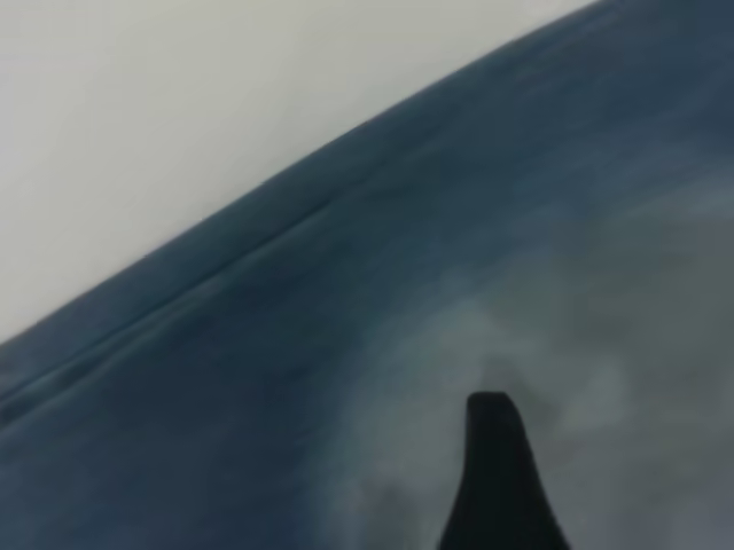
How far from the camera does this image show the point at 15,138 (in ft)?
0.665

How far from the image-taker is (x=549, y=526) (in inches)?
3.34

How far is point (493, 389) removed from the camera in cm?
15.8

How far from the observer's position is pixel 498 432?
0.109m

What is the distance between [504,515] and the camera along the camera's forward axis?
0.290 feet

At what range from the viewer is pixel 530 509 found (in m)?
0.089

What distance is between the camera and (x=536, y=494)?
92 mm

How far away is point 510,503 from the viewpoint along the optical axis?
0.091 meters

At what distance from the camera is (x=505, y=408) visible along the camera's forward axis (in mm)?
118
